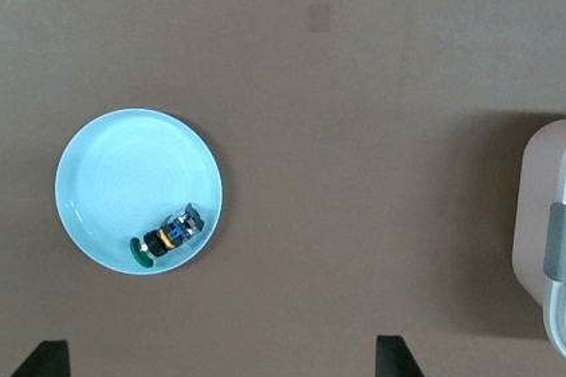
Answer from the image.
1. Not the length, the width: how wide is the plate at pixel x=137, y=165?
Just about 0.183 metres.
